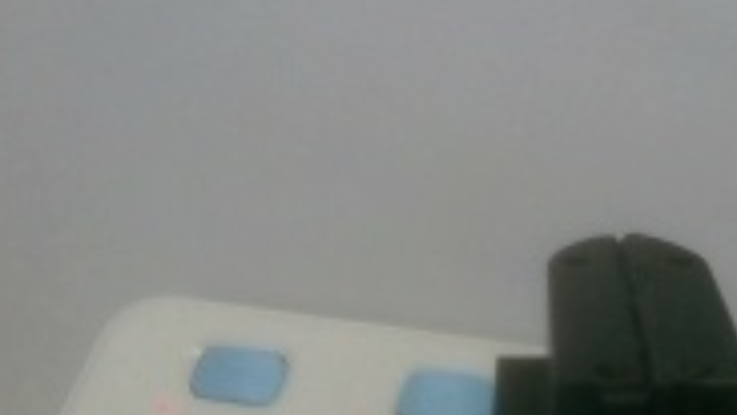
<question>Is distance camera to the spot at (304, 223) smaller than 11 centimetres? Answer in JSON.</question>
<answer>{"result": false}</answer>
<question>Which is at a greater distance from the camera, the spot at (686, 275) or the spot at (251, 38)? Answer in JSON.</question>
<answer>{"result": "spot at (251, 38)"}</answer>
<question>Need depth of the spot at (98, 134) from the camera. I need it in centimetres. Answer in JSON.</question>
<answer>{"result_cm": 26.3}</answer>
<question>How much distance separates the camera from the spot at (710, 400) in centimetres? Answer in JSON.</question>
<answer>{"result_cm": 7.6}</answer>
